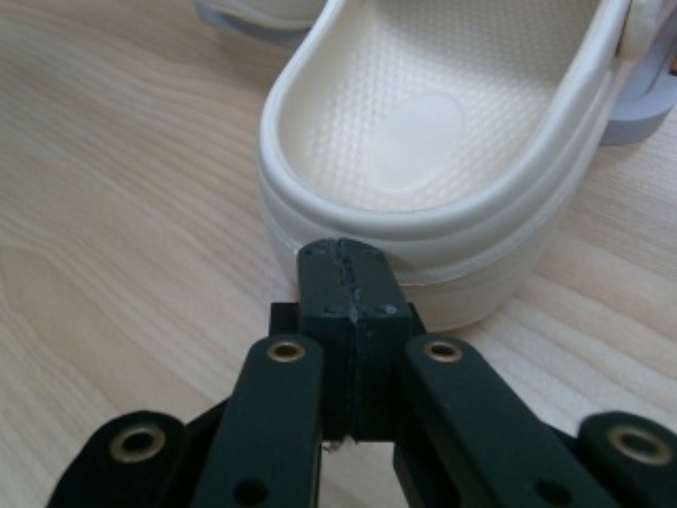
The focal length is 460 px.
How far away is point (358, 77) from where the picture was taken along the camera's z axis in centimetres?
16.3

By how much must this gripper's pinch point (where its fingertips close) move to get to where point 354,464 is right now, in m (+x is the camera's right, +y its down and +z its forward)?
(0.005, 0.054, 0.020)

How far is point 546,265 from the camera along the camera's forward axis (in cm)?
16.0

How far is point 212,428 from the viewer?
0.064 metres

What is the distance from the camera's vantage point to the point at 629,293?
0.153 meters

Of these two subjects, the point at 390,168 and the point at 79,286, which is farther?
the point at 79,286

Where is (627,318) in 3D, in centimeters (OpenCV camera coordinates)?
(8.8, 2.0, 14.9)

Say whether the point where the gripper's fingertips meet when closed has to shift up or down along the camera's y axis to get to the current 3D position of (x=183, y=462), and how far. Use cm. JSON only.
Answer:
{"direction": "down", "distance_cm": 1.8}

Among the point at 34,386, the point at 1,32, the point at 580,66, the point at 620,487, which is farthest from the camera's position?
the point at 1,32

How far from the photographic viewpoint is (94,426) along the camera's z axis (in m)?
0.147

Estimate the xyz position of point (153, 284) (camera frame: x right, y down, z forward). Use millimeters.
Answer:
(-71, 12, 172)

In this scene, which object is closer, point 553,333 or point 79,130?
point 553,333

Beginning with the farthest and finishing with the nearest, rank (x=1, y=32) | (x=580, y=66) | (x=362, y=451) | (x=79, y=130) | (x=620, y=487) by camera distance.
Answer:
1. (x=1, y=32)
2. (x=79, y=130)
3. (x=362, y=451)
4. (x=580, y=66)
5. (x=620, y=487)

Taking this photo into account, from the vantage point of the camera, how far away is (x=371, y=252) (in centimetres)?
9.7

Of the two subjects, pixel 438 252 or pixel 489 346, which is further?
pixel 489 346

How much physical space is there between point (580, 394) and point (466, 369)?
0.090 meters

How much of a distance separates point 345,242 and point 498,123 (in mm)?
78

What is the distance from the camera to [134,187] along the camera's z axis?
0.648 ft

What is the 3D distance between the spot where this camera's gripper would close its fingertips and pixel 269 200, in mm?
29

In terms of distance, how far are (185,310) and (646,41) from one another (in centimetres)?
15.5

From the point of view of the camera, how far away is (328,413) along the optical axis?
3.10 inches

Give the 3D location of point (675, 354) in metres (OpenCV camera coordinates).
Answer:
(0.098, 0.029, 0.142)

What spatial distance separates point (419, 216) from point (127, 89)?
0.658ft

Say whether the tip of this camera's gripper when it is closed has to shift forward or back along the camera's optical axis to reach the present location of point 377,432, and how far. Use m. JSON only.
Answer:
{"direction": "back", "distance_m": 0.033}

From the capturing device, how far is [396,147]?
0.499ft

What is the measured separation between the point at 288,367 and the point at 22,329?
0.154 meters

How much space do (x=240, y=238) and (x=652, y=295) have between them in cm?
14.0
